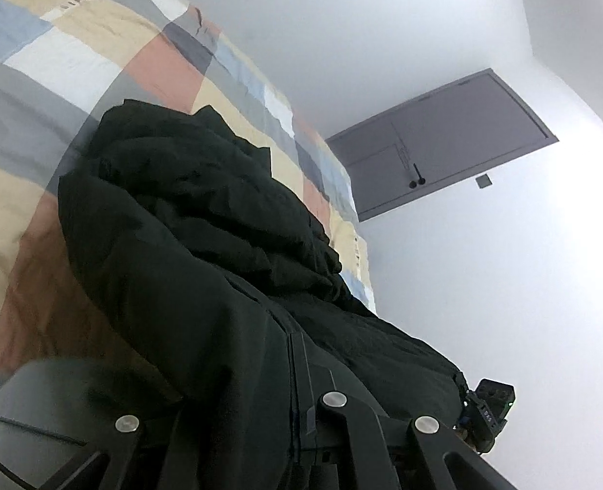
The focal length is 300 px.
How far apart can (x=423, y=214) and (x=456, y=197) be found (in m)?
0.24

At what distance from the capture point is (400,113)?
210.3 cm

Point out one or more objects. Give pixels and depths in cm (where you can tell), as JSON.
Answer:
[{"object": "grey door", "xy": [439, 149], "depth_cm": 181.5}, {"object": "large black padded coat", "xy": [206, 246], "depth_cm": 20.7}, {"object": "checked bedspread", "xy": [55, 51]}]

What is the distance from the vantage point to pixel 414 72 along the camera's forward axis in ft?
6.24

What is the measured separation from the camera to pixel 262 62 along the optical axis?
1.77 m

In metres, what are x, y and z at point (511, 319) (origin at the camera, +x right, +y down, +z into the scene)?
(1.077, 0.355, 1.216)

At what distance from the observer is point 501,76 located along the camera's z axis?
172.1cm

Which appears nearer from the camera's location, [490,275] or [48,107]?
[48,107]

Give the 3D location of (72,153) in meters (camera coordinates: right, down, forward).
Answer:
(-0.301, -0.129, 0.299)

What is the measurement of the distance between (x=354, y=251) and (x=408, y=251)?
696mm

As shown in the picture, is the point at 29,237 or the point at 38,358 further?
the point at 29,237

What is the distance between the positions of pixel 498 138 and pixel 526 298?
1055mm

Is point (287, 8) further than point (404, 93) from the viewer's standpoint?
No

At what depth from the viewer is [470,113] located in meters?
1.76

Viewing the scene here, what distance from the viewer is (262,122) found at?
87.8 centimetres

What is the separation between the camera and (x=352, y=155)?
2205mm

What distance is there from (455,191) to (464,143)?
394 millimetres

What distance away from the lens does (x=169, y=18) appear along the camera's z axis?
637 mm
